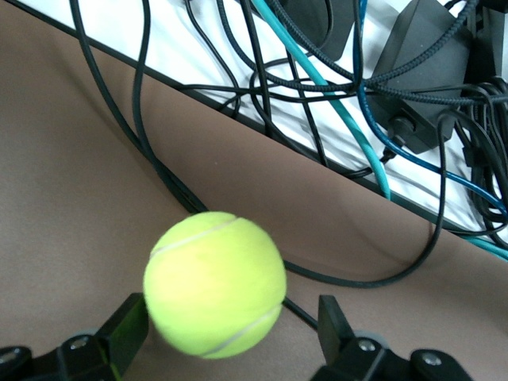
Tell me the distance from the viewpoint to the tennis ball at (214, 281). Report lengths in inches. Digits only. 5
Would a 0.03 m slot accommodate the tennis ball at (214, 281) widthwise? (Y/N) N
